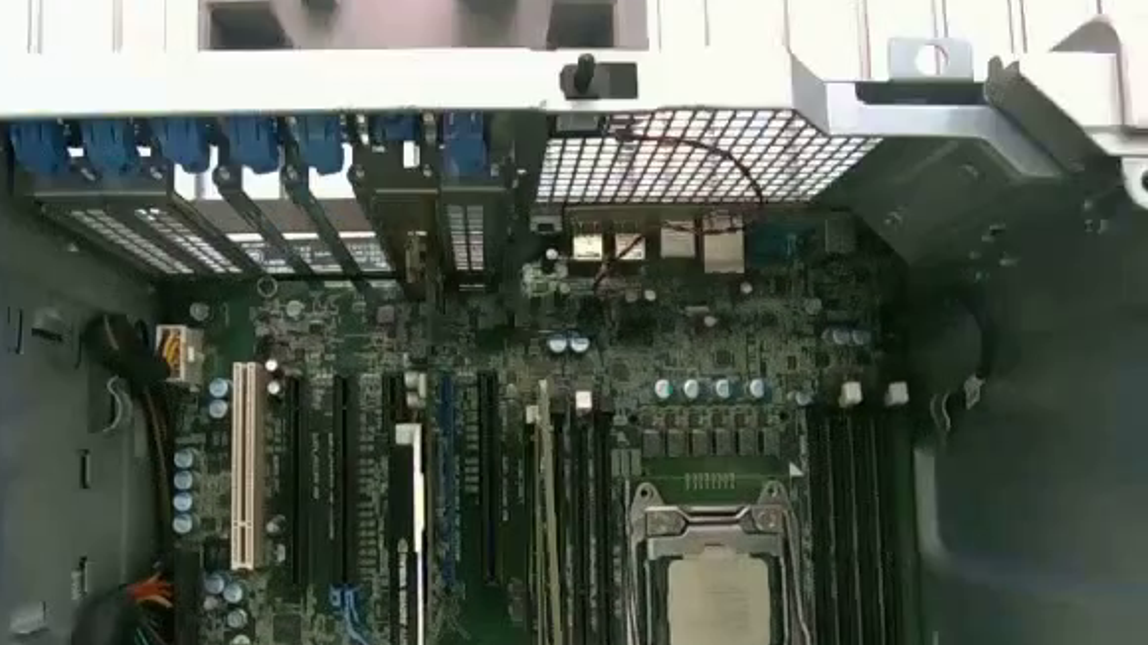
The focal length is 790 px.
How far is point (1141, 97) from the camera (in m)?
0.203
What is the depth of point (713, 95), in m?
0.199
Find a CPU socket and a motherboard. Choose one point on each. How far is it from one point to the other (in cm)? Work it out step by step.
CPU socket: pixel (715, 612), depth ≈ 32.9 cm
Motherboard: pixel (608, 491), depth ≈ 33.6 cm
Offset across the image ≈ 6.7 cm
Depth offset = 33.6 − 32.9 = 0.7 cm
Distance = √(offset across the image² + depth offset²) = √(6.7² + 0.7²) = 6.7 cm
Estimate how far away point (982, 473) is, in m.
0.303
